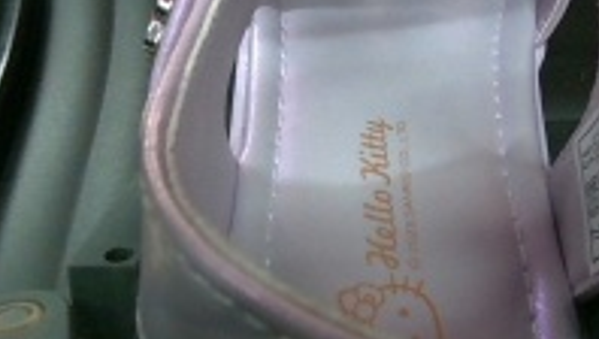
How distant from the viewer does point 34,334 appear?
0.225 feet

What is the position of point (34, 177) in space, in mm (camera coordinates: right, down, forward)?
(-60, 2, 151)

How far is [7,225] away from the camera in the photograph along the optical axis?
0.475ft

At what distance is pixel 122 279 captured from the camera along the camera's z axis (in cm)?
7.7

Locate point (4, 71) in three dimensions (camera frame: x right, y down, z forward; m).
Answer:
(-0.070, -0.024, 0.159)

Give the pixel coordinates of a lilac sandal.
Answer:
(443, 164)

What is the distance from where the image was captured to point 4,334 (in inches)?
2.70

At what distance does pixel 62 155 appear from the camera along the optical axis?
155 millimetres

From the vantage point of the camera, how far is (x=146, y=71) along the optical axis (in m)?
0.170

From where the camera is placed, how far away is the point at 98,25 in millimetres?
176

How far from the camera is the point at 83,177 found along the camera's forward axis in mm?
152
